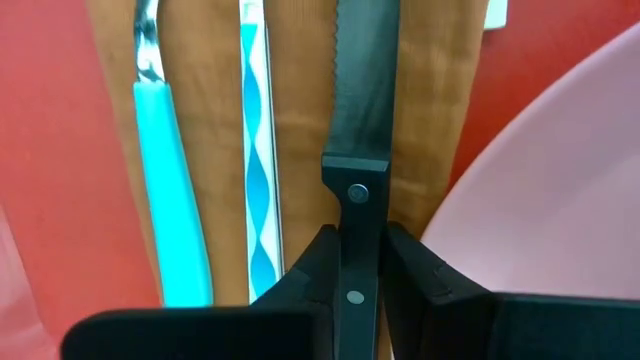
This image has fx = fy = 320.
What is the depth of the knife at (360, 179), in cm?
9.0
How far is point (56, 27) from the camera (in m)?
0.110
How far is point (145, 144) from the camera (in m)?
0.109
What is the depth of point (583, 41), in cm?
8.6
